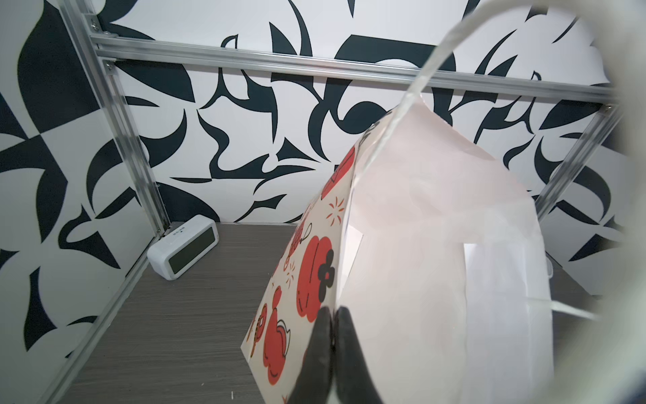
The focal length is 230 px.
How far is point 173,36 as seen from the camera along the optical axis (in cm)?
42.9

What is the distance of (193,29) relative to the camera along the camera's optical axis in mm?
427

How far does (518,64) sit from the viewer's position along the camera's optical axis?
0.526m

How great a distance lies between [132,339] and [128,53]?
19.23 inches

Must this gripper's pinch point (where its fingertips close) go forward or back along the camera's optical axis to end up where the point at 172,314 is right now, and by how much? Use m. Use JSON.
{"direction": "forward", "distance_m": 0.344}

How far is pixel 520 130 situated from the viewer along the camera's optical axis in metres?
0.622

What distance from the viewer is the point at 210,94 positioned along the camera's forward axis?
496mm

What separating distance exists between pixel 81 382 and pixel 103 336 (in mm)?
64

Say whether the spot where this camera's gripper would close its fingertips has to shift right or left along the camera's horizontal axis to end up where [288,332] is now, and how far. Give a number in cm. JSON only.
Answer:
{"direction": "left", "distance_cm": 2.1}

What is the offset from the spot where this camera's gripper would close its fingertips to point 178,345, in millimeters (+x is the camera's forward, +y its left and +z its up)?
(305, 271, -202)

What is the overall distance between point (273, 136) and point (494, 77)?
53.2cm

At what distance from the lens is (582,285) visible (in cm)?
65.4

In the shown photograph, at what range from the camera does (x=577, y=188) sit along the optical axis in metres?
0.669

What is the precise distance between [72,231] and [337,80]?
58.2cm

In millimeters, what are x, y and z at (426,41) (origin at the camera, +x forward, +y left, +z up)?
(483, -205, 303)

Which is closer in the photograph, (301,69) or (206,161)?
(301,69)

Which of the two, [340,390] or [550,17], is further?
[550,17]

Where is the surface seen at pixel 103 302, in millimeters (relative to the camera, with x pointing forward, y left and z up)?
(481, 488, -219)

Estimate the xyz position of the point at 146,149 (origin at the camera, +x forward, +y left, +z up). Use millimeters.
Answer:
(546, 450, 98)

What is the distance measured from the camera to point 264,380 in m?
0.122

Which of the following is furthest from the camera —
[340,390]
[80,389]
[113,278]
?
[113,278]

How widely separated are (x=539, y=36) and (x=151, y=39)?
31.93 inches

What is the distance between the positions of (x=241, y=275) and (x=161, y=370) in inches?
7.61

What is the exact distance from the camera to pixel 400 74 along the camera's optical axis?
19.29 inches

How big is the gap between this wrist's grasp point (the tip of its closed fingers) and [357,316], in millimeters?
124

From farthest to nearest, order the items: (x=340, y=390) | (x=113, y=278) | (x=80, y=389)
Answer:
(x=113, y=278)
(x=80, y=389)
(x=340, y=390)

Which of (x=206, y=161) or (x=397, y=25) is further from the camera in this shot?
(x=206, y=161)
